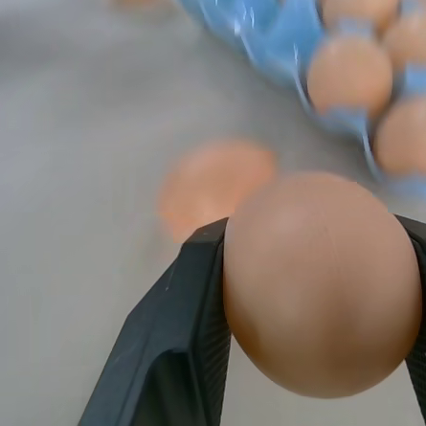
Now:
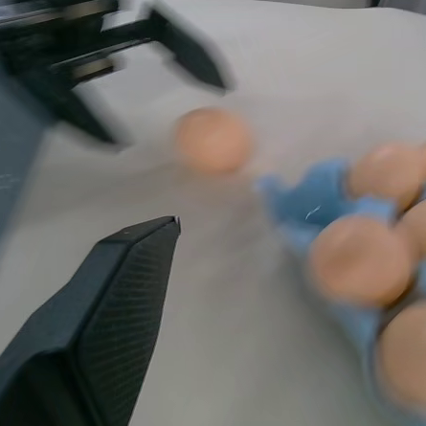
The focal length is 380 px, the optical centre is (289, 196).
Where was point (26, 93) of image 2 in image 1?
out of view
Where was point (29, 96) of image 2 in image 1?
out of view
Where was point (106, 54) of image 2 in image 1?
out of view
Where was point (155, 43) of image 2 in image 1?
out of view
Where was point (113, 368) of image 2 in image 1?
on the gripper
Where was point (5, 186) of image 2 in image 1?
out of view
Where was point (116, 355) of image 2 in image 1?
on the gripper
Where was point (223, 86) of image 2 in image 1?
out of view
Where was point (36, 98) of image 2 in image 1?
out of view
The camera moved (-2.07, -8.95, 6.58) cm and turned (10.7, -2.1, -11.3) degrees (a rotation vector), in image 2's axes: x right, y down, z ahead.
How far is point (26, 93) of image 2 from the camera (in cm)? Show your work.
In image 1: out of view, so can't triangulate
Estimated depth ≈ 18.4 cm
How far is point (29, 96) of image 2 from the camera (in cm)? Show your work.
In image 1: out of view, so can't triangulate
Estimated depth ≈ 18.5 cm
